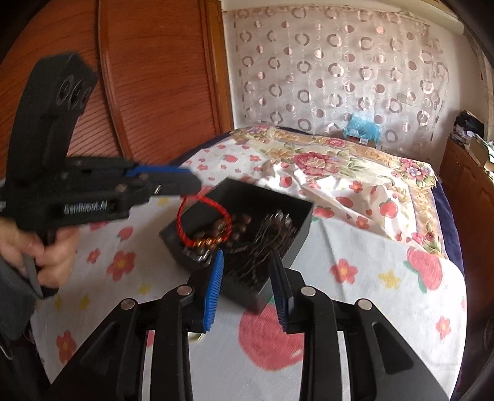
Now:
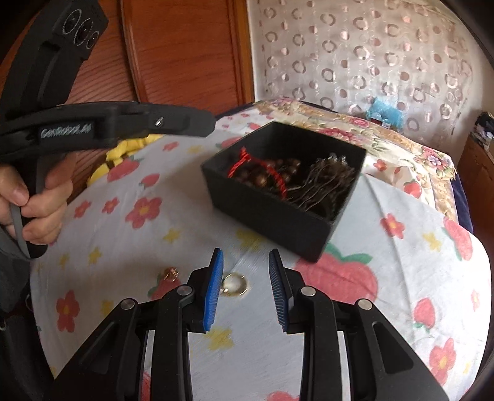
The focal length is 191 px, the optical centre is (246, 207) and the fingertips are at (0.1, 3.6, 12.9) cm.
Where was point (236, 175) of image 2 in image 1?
[191, 238]
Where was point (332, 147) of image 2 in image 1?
[279, 201]
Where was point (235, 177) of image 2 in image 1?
[190, 240]
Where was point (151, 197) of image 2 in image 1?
[127, 251]
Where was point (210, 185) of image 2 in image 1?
[169, 249]
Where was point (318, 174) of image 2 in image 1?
[265, 231]
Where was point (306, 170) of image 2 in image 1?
[260, 222]
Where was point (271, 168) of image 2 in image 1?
[226, 224]
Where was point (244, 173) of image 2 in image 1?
[199, 234]
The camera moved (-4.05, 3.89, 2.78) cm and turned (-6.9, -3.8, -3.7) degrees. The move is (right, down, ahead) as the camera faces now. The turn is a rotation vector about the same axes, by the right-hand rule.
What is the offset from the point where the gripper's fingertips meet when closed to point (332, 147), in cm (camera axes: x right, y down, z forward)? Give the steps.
Same point in image 1: (279, 201)
Lens distortion: too large to triangulate
Depth by eye ≈ 19.5 cm
Right of the camera ≈ 9.9 cm
Down from the camera ≈ -7.0 cm
Offset = (right, down, depth) - fingertips = (9.9, -7.0, 19.5) - (0.1, 3.6, 12.9) = (9.8, -10.6, 6.6) cm
Would the fingertips close on that exact spot? no
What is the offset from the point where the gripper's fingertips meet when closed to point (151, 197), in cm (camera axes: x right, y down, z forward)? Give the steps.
Same point in image 1: (127, 251)
Lens distortion: too large to triangulate
Depth by eye ≈ 23.4 cm
Right of the camera ≈ -12.7 cm
Down from the camera ≈ -1.4 cm
Offset = (right, down, depth) - fingertips = (-12.7, -1.4, 23.4) - (0.1, 3.6, 12.9) = (-12.8, -5.0, 10.5) cm
Would the fingertips close on that exact spot? no
